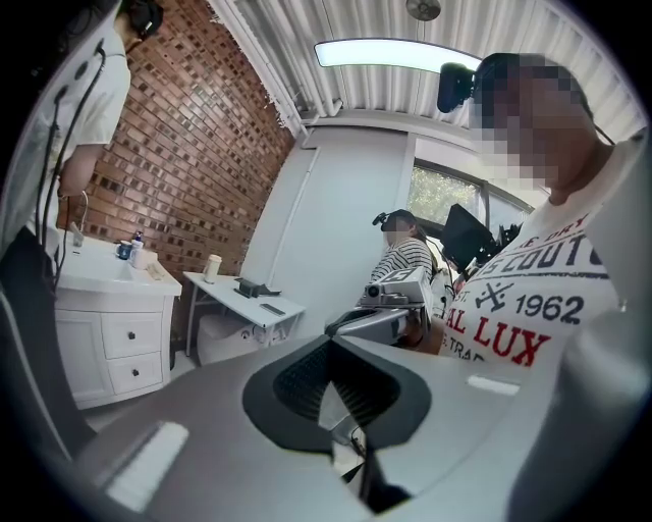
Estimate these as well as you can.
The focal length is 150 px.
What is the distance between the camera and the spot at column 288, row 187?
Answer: I'd estimate 1.65 m.
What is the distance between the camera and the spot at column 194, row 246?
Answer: I'd estimate 1.02 m.
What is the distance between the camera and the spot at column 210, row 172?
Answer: I'd estimate 0.96 m.
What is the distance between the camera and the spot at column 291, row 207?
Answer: I'd estimate 1.58 m.
